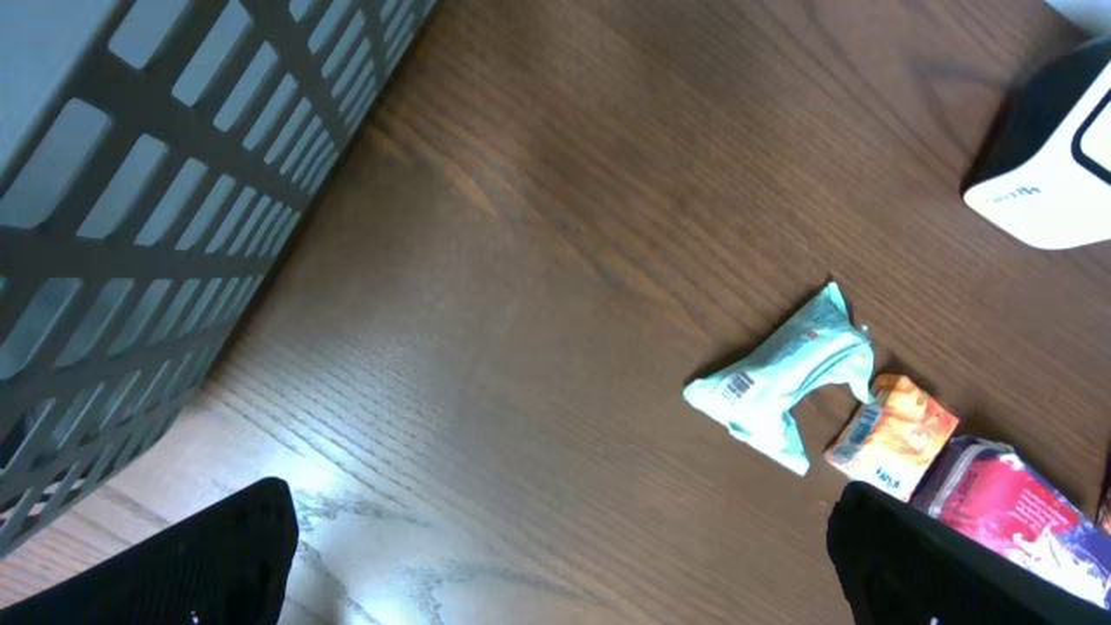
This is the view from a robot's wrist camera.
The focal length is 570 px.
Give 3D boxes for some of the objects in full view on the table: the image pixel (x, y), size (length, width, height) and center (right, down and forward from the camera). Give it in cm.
- crumpled light blue wrapper: [754, 396]; [12.5, 7.3, 5.1]; [15.5, 4.4, 35.6] cm

